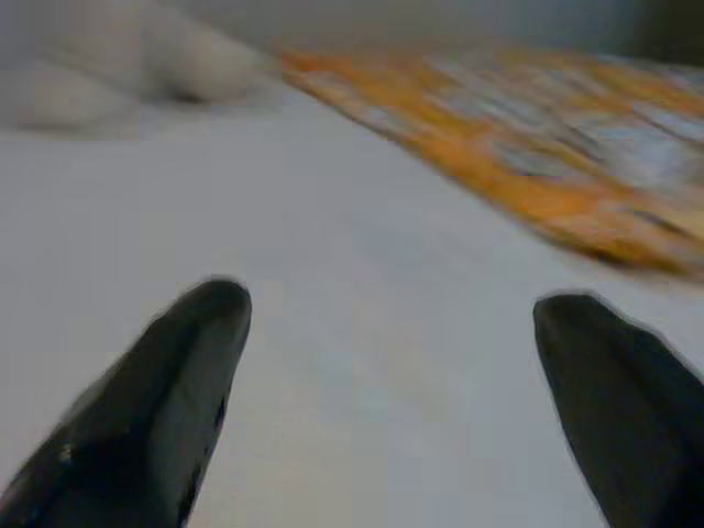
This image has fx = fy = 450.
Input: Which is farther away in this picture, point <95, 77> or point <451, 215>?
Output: point <95, 77>
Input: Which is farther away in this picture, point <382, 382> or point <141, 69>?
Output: point <141, 69>
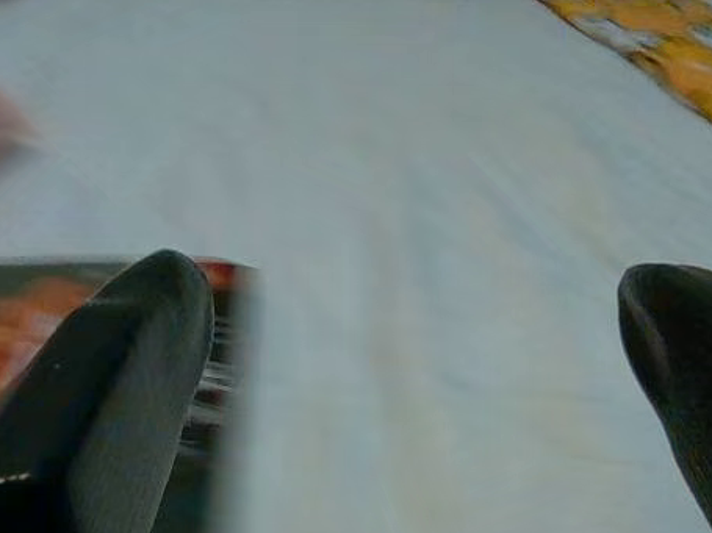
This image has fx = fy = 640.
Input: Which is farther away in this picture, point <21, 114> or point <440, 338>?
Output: point <21, 114>
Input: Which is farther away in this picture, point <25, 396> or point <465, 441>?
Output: point <465, 441>
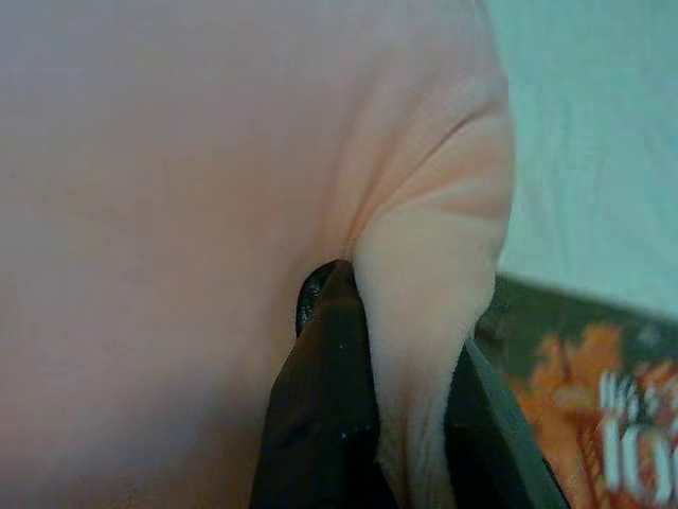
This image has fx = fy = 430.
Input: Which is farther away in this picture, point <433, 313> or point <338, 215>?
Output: point <338, 215>
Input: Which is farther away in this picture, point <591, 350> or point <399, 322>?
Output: point <591, 350>
